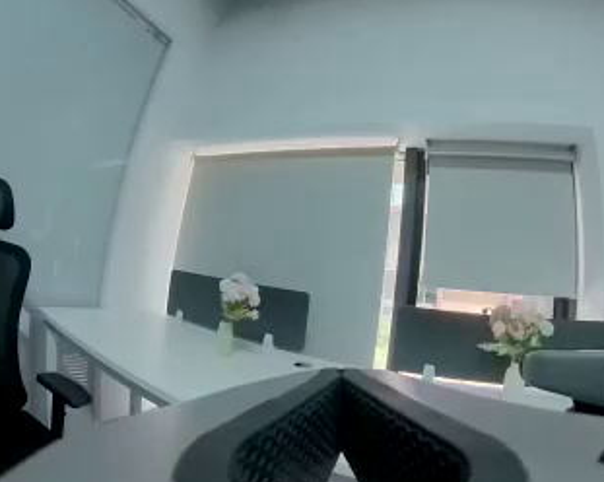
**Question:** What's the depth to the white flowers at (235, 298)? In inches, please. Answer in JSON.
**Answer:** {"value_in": 36.6}

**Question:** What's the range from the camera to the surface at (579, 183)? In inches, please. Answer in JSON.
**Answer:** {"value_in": 36.9}

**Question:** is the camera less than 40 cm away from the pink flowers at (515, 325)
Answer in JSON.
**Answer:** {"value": false}

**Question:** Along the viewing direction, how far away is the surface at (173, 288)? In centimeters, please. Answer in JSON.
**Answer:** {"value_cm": 145.8}

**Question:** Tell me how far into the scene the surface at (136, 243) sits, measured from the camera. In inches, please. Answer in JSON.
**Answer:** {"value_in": 60.8}

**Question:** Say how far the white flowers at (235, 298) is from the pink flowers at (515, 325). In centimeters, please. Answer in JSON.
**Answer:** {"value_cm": 82.6}

